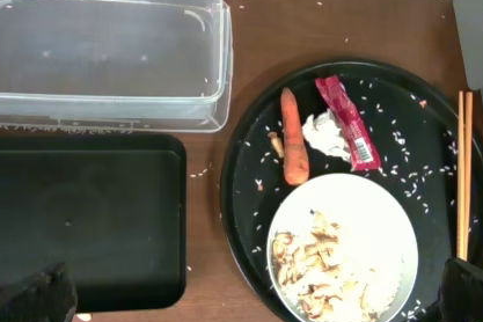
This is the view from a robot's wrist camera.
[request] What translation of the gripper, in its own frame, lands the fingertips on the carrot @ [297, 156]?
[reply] right 44mm, then down 139mm, then forward 334mm
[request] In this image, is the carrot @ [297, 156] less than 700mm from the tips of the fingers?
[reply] yes
